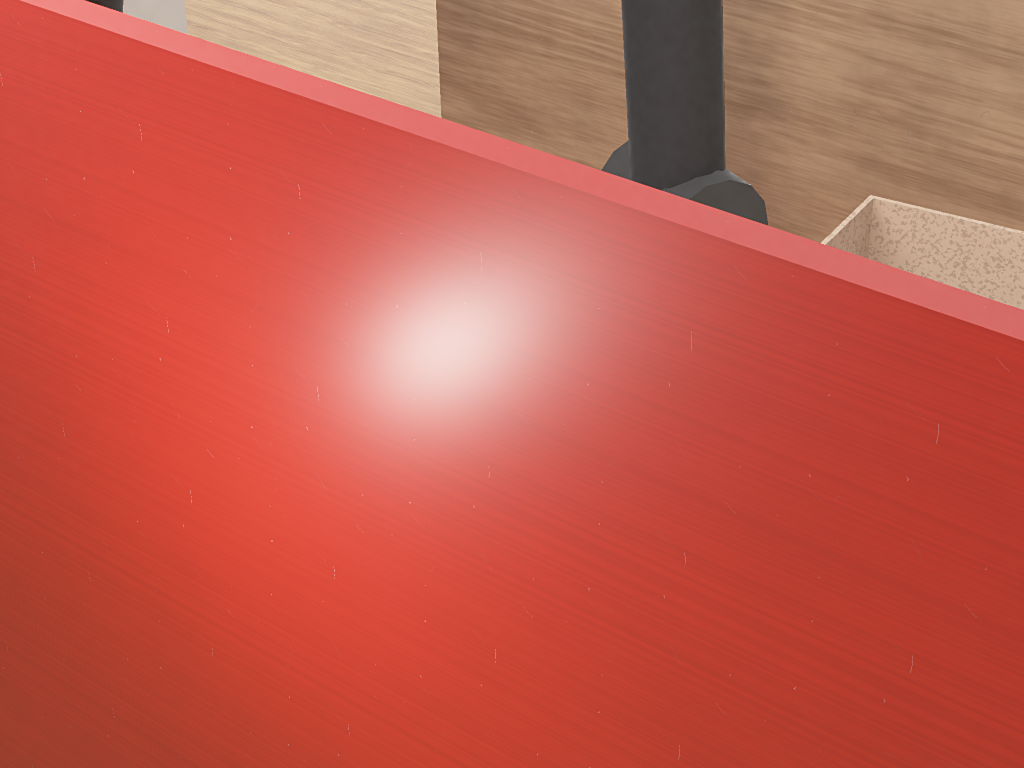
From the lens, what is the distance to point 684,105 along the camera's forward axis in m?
1.523

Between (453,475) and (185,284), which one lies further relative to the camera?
(185,284)

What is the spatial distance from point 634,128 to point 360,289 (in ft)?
2.217

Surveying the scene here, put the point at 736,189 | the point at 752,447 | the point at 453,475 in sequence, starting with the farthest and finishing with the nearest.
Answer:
the point at 736,189, the point at 453,475, the point at 752,447

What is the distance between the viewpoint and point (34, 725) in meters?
1.379

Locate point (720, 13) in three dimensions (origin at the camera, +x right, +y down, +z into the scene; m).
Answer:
(0.163, -0.290, 1.507)

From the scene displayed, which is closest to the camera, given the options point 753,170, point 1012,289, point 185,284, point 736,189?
point 185,284

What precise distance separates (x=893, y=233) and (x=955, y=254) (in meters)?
0.051

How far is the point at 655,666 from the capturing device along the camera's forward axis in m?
0.901

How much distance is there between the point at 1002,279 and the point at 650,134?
299 millimetres

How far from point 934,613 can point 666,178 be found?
2.721 ft

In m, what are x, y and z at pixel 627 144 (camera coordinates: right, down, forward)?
(0.098, -0.202, 1.626)

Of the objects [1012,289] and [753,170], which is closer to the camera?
[1012,289]

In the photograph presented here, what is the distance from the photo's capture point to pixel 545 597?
932 millimetres

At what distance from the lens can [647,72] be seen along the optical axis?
59.61 inches

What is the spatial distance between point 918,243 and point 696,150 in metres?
0.193

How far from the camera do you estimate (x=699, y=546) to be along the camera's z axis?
84.6cm

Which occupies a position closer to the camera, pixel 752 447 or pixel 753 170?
pixel 752 447

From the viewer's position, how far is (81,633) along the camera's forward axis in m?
1.269

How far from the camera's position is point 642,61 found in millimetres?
1512

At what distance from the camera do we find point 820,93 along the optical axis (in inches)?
78.08

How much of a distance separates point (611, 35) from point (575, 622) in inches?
51.51

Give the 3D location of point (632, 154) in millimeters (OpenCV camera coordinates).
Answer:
(99, -188, 1578)
